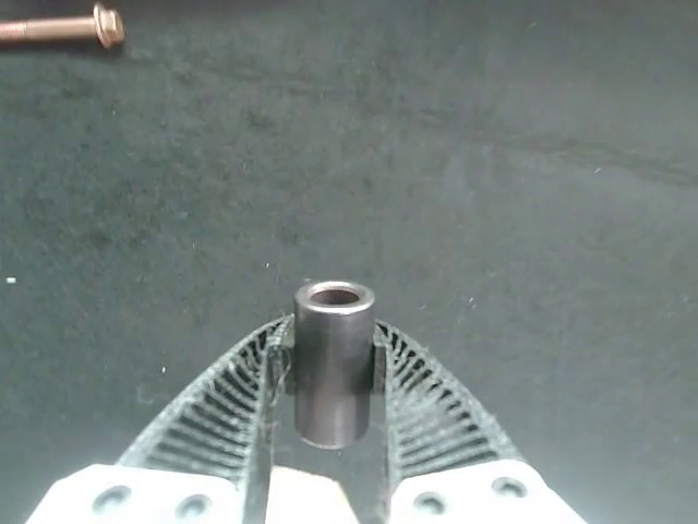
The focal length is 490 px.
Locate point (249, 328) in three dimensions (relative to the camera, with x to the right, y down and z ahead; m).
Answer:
(-0.058, 0.034, 0.255)

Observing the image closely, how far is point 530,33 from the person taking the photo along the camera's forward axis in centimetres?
32.5

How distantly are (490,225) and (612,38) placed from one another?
168 mm

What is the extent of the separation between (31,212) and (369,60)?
20.3cm

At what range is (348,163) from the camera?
0.928 feet

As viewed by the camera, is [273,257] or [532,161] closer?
[273,257]

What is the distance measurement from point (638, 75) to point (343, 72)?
0.203 m

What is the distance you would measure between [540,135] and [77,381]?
0.961ft

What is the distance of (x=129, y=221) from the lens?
0.836 ft

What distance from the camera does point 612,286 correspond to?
0.978 ft

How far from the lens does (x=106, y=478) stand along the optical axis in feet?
0.245

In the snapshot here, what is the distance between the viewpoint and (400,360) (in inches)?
4.41

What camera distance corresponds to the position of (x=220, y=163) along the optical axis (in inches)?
10.60

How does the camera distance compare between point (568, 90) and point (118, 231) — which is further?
point (568, 90)

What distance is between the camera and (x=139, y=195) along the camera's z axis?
25.8 cm

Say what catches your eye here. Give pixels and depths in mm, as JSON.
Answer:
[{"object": "dark sleeve", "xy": [333, 372], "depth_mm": 116}]

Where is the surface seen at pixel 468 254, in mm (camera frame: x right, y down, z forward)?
(63, -4, 285)
